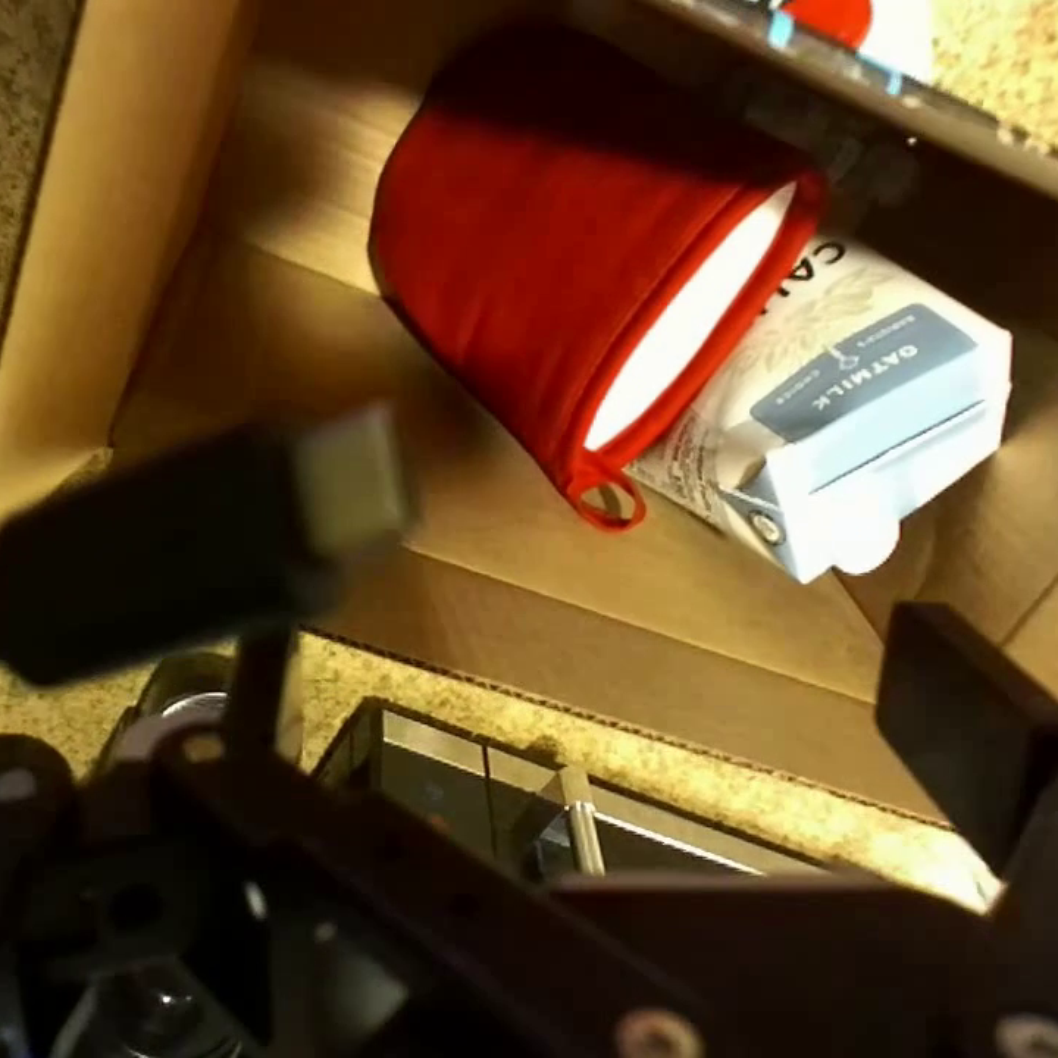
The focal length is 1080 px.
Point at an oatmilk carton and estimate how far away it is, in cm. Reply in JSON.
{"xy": [845, 416], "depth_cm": 36.8}
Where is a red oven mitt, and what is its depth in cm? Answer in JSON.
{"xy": [591, 215], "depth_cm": 40.7}
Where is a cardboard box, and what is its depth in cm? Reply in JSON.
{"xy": [199, 318], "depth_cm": 42.6}
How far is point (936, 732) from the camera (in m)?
0.144
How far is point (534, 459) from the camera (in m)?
0.442
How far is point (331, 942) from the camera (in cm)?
9.4
